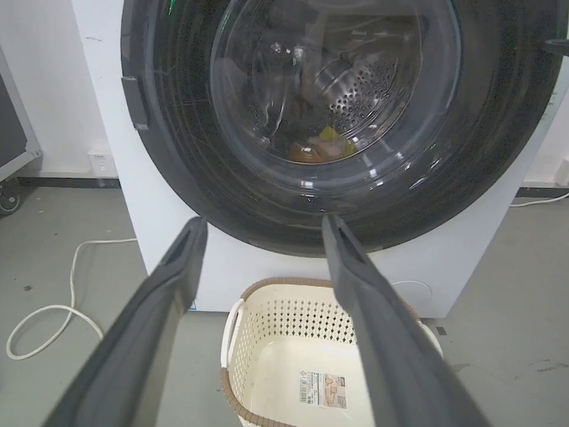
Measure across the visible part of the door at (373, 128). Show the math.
Real size ≈ 47.9 cm
Endpoints: (135, 128), (534, 128)
Size in pixels = 534 - 135 = 399 px
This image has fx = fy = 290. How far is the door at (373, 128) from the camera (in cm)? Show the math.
Distance from the camera = focal length * real size / size in pixels = 290 * 47.9 / 399 = 34.8 cm
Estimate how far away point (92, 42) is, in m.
0.34
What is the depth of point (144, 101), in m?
0.34
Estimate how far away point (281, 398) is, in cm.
49.6
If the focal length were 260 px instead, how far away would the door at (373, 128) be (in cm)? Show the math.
Distance from the camera = focal length * real size / size in pixels = 260 * 47.9 / 399 = 31.2 cm
